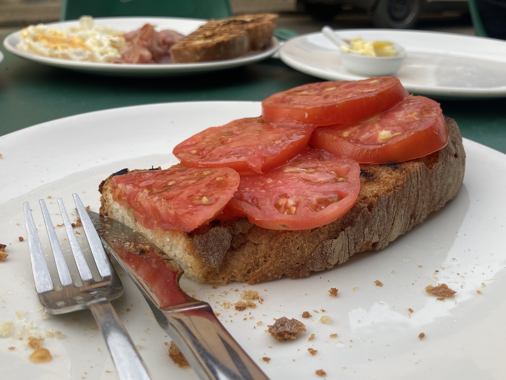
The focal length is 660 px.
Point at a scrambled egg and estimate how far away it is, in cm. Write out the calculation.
Position in the image: (74, 42)
Opposite edges: (21, 39), (123, 44)
Apparent span = √((123 − 21)² + (44 − 39)²) = 102 px
Physical span ≈ 9.6 cm
Distance = focal length × physical span ÷ apparent span = 660 × 9.6 ÷ 102 = 62.1 cm
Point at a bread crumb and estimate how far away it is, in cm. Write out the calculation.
Position in the image: (286, 328)
Opposite edges: (268, 330), (305, 326)
Apparent span = √((305 − 268)² + (330 − 326)²) = 37 px
Physical span ≈ 1.8 cm
Distance = focal length × physical span ÷ apparent span = 660 × 1.8 ÷ 37 = 32.1 cm
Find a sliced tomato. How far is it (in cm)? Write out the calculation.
Position in the image: (333, 102)
Opposite edges: (261, 112), (406, 92)
Apparent span = √((406 − 261)² + (112 − 92)²) = 146 px
Physical span ≈ 8.5 cm
Distance = focal length × physical span ÷ apparent span = 660 × 8.5 ÷ 146 = 38.4 cm
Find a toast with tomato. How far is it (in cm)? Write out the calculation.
Position in the image: (317, 244)
Opposite edges: (172, 257), (458, 186)
Apparent span = √((458 − 172)² + (257 − 186)²) = 295 px
Physical span ≈ 15.7 cm
Distance = focal length × physical span ÷ apparent span = 660 × 15.7 ÷ 295 = 35.1 cm
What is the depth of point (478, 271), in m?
0.343
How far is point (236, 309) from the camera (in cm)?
32.8
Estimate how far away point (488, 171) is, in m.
0.408
